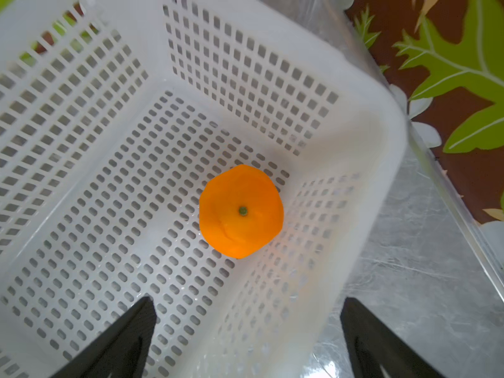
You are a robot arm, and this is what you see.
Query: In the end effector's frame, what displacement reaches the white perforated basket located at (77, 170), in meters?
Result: left: 0.169 metres, then up: 0.009 metres, then forward: 0.130 metres
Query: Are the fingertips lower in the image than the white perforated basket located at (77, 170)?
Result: yes
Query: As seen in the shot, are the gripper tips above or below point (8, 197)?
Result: below
